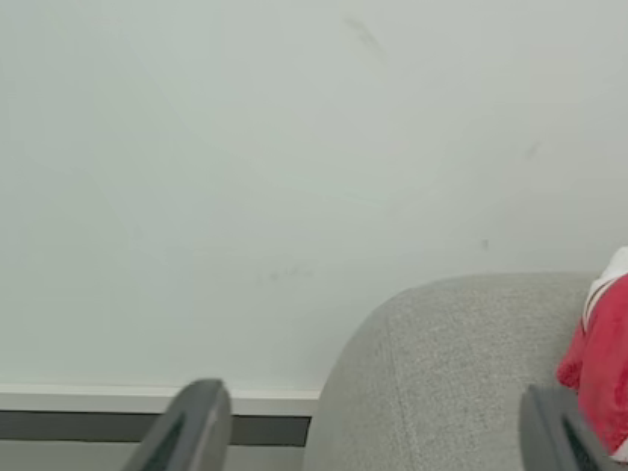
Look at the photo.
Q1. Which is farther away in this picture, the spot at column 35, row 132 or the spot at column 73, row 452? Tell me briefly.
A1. The spot at column 73, row 452 lies farther out.

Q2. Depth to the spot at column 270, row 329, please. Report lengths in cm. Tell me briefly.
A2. The spot at column 270, row 329 sits about 74.5 cm away.

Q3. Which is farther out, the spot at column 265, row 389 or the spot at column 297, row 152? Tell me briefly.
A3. Probably the spot at column 265, row 389.

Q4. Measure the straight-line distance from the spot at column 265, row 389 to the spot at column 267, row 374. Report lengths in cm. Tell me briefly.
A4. It comes to 1.9 cm.

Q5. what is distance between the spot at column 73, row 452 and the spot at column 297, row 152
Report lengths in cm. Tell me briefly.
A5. Roughly 40.6 cm in a straight line.

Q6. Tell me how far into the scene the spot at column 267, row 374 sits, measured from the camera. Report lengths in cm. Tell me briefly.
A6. I'd say 76.8 cm.

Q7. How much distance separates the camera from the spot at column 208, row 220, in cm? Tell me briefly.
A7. The depth is 69.7 cm.

